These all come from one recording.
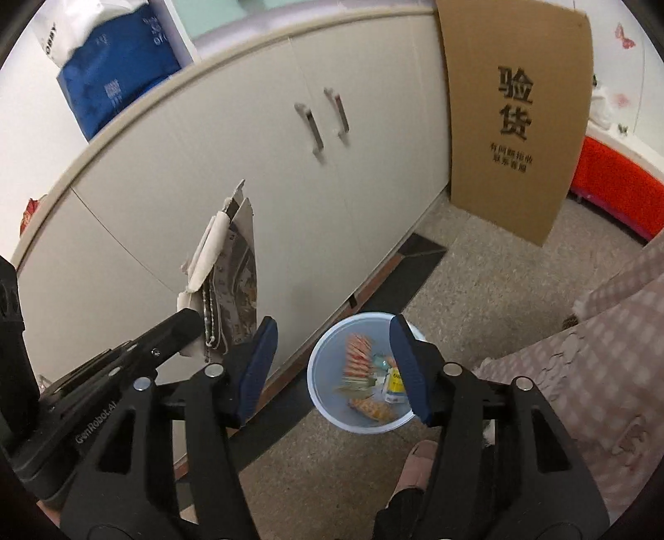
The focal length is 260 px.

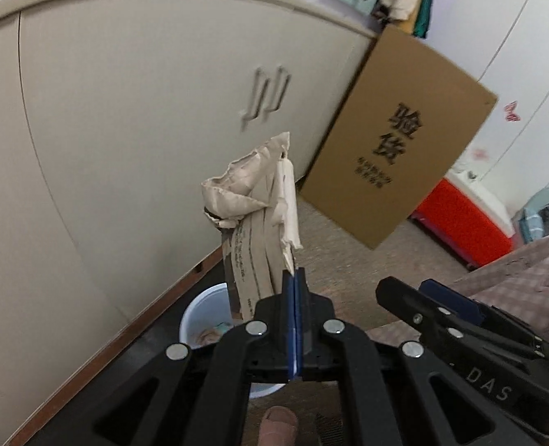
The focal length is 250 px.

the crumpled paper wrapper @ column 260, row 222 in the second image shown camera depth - 14.9 centimetres
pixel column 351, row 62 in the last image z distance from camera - 64.4 centimetres
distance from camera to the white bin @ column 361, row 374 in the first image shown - 63.9 centimetres
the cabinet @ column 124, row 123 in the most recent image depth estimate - 23.4 centimetres
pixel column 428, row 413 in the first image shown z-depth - 6.2 centimetres
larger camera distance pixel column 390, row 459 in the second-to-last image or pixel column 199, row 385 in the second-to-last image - pixel column 390, row 459 in the second-to-last image
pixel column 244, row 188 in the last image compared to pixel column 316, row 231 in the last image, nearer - pixel column 244, row 188 in the last image
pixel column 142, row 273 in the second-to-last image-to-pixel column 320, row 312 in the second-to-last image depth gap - 39.1 centimetres
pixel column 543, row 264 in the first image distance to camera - 69.5 centimetres
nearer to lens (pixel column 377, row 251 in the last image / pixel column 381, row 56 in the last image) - pixel column 381, row 56 in the last image
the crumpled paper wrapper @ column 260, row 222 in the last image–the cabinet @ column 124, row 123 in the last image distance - 21.4 centimetres
